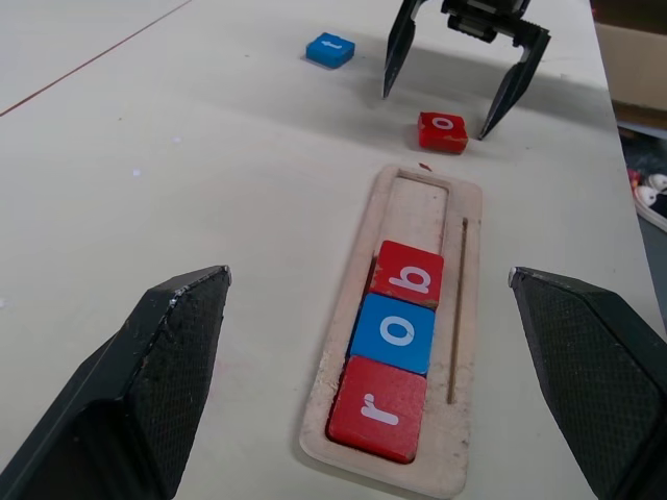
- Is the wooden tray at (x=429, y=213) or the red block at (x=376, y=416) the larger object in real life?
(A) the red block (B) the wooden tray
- (B) the wooden tray
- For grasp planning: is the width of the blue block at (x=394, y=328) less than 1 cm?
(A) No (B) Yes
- (A) No
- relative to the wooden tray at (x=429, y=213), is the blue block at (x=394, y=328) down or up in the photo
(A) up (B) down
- (B) down
